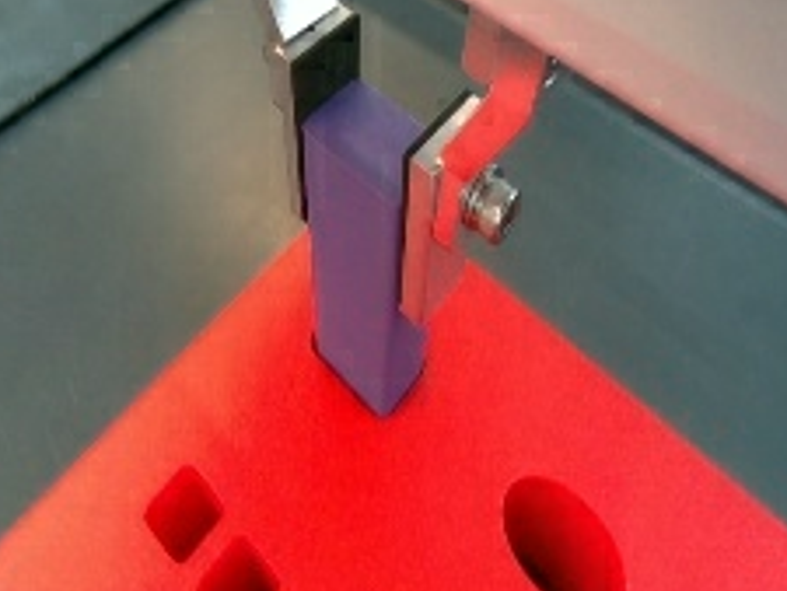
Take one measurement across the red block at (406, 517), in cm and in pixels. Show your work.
Real size ≈ 22.1 cm
Edge pixels: (26, 517), (774, 517)
Size in pixels = 774 - 26 = 748 px
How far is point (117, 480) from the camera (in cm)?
16.5
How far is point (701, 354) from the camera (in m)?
0.24
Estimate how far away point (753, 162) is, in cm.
6.2
